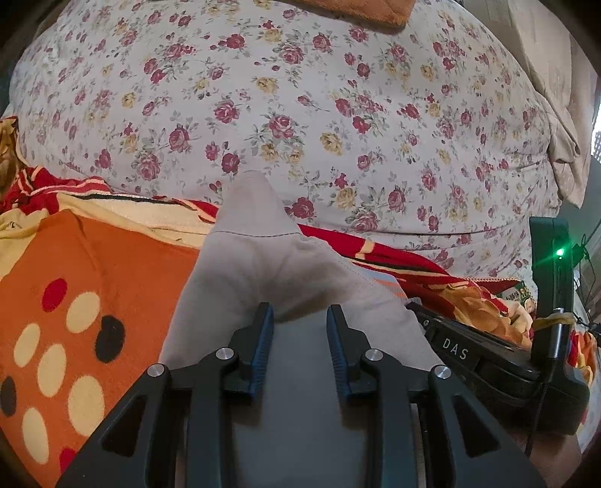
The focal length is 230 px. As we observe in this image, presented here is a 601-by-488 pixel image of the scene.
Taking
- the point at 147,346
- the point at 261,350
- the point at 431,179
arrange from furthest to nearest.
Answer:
the point at 431,179, the point at 147,346, the point at 261,350

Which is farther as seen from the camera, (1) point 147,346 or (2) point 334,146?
(2) point 334,146

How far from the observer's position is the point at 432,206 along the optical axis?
266mm

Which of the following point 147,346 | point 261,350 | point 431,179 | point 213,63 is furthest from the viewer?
point 431,179

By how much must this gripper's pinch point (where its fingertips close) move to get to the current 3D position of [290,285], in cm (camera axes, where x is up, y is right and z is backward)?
(1.4, -0.6, -1.1)

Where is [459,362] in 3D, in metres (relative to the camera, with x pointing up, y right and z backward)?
(-0.058, 0.084, -0.090)

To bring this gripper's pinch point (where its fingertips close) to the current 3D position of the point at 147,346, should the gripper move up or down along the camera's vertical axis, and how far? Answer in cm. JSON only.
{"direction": "down", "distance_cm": 2.4}

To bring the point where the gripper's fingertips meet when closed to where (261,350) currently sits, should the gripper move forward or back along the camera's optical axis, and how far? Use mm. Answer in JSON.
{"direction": "back", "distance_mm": 44}

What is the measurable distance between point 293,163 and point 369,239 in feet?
0.40

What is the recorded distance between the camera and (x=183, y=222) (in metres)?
0.21

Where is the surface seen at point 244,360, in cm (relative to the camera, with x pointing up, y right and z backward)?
(-3.9, -2.0, -7.6)

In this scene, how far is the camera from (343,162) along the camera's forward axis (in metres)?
0.24

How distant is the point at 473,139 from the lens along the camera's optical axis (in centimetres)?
27.5

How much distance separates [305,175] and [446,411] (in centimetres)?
23.0

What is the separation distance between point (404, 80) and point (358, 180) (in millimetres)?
182

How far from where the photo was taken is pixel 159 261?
0.17m

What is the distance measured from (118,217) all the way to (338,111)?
0.871ft

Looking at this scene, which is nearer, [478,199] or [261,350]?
[261,350]

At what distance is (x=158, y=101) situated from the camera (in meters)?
0.18

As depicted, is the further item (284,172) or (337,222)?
(337,222)

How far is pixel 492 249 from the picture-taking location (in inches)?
12.17

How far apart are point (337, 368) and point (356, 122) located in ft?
0.83

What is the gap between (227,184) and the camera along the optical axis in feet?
0.75

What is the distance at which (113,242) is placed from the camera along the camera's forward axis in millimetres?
162

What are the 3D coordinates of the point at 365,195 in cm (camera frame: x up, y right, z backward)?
(6.4, 7.4, -25.0)

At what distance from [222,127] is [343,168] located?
137mm

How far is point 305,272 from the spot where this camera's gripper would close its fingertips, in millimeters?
25
